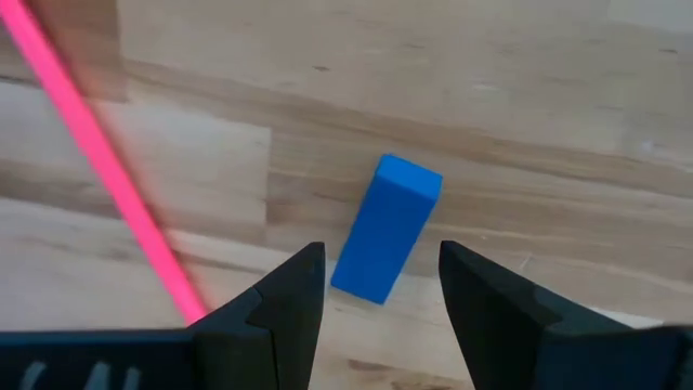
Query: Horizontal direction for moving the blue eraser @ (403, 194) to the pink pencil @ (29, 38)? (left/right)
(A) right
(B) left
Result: B
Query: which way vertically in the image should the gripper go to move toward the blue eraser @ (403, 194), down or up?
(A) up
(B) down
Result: A
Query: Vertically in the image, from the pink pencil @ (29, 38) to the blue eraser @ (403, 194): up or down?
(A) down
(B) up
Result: A
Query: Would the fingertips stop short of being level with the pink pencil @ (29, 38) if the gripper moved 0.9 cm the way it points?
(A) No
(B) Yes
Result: B
